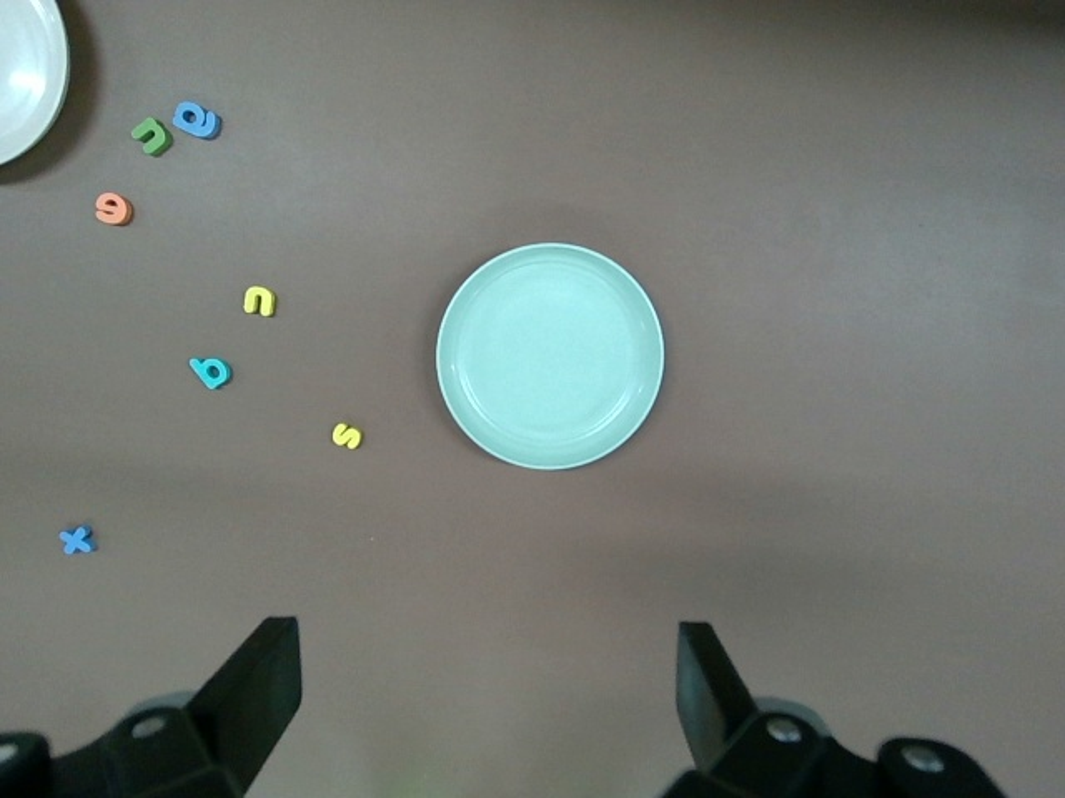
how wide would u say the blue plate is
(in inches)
7.8 inches

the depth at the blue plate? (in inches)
22.8 inches

